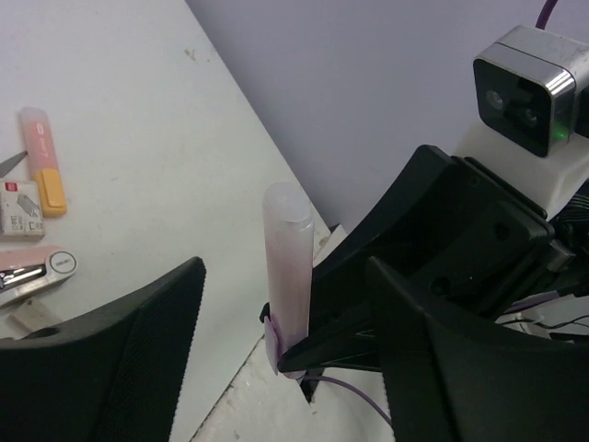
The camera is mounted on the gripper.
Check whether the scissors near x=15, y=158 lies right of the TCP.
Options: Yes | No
No
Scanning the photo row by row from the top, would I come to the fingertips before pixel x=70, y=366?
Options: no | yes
yes
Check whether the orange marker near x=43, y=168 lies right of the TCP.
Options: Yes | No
No
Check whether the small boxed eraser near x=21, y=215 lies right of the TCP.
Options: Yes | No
No
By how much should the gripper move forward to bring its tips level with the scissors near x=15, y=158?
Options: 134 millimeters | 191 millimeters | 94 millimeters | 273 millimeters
191 millimeters
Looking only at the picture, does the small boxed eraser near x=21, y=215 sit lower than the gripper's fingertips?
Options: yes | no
no
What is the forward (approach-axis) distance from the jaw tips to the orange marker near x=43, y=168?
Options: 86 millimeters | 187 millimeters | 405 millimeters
187 millimeters
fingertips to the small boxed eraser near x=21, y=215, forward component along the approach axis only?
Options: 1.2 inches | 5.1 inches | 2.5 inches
5.1 inches
